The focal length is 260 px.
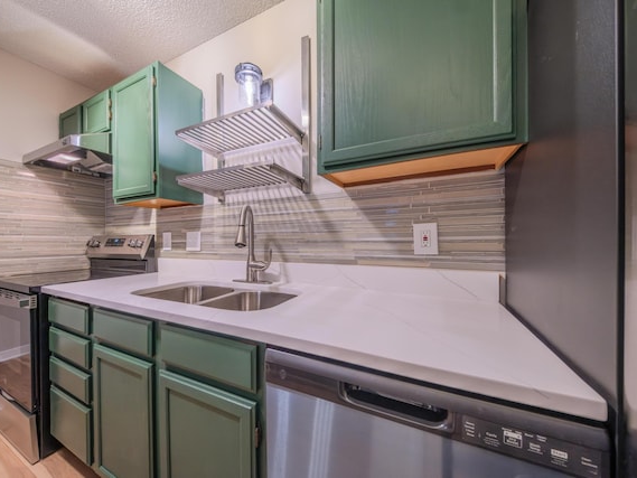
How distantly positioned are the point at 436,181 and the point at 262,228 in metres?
0.89

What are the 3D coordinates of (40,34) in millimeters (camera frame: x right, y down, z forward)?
(-1693, -1246, 1516)

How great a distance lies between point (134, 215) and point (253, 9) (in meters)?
1.60

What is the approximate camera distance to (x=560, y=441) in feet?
1.43

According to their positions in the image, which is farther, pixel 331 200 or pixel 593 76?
pixel 331 200

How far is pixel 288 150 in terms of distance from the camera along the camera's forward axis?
55.0 inches

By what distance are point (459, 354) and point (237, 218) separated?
51.0 inches

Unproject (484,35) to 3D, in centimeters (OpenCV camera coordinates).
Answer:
(47, -58, 77)

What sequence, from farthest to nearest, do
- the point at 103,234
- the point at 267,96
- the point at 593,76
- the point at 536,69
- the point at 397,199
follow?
the point at 103,234 > the point at 267,96 > the point at 397,199 > the point at 536,69 > the point at 593,76

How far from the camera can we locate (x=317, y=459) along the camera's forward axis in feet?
2.04

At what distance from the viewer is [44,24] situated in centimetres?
145

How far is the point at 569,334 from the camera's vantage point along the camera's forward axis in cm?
53

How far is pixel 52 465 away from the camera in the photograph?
1251 millimetres

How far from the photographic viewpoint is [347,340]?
2.04 feet

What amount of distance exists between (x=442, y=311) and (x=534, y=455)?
17.7 inches

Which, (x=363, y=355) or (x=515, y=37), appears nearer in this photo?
(x=363, y=355)

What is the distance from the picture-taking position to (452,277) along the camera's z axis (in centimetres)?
105

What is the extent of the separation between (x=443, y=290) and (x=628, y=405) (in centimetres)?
68

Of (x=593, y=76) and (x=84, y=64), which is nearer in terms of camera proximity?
(x=593, y=76)

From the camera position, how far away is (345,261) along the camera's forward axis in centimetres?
126

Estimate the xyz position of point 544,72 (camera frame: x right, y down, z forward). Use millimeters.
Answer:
(536, -397, 653)

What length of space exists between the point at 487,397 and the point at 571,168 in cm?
47

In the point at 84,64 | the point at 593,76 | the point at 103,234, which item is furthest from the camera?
the point at 103,234
